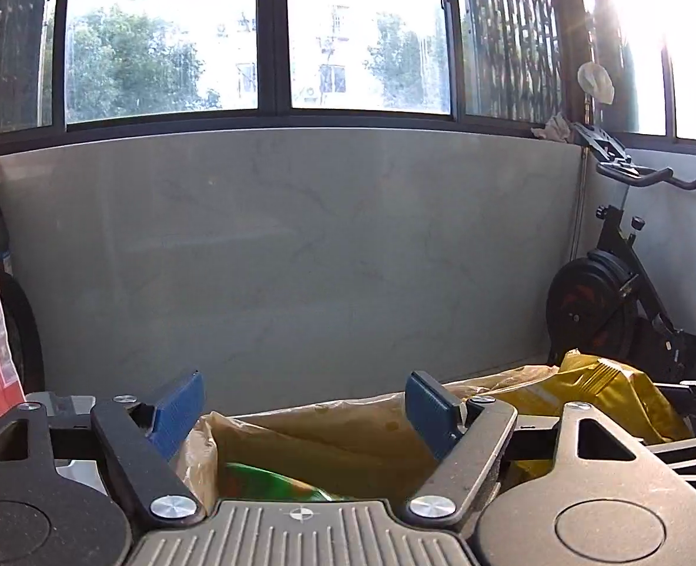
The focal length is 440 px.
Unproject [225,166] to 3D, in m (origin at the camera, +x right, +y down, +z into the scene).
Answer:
(-0.359, -0.346, 1.238)

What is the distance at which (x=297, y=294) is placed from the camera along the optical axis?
1.43 metres

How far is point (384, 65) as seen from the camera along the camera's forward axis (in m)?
1.49

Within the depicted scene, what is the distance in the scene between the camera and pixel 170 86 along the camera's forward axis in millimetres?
1243

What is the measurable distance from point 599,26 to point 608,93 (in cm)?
38.4

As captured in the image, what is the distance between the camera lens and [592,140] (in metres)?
1.36

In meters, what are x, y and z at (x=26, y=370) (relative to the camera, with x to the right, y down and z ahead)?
(-0.884, 0.253, 0.970)

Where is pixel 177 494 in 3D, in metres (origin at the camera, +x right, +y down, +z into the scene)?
(-0.027, 0.035, 0.062)

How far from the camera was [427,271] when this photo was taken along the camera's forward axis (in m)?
1.59

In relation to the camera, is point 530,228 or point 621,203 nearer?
point 621,203

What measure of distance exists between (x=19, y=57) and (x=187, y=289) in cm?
101.3

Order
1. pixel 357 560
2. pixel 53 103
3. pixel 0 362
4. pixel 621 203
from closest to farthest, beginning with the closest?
pixel 357 560, pixel 0 362, pixel 53 103, pixel 621 203

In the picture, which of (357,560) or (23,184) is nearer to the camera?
(357,560)

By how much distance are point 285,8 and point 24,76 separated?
93.3 centimetres

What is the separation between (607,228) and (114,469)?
66.93 inches

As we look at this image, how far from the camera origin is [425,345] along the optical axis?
1.68 m

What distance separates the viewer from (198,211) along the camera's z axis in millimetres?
1240

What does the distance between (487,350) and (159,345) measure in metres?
1.30

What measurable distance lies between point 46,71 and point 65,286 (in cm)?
72.6

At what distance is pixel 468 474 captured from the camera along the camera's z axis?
72 mm

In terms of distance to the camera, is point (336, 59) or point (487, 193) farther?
point (487, 193)

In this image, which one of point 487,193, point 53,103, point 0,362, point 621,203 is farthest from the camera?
point 487,193

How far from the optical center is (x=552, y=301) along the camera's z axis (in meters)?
1.71
